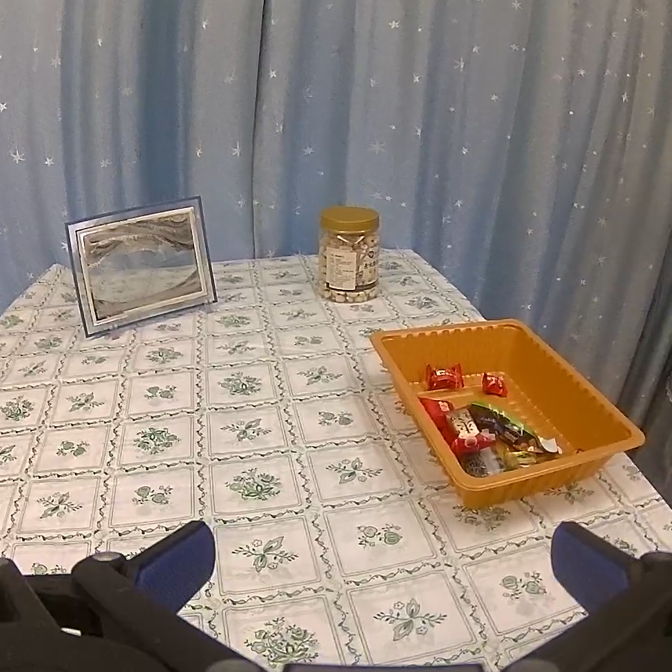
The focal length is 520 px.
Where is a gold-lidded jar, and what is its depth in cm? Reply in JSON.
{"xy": [349, 231], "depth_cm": 76.4}
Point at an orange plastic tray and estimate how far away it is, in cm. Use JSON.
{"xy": [552, 396], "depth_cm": 59.1}
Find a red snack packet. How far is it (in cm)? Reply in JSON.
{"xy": [494, 380], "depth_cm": 62.9}
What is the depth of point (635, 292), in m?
1.342
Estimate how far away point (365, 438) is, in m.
0.553
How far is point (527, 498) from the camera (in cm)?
48.9
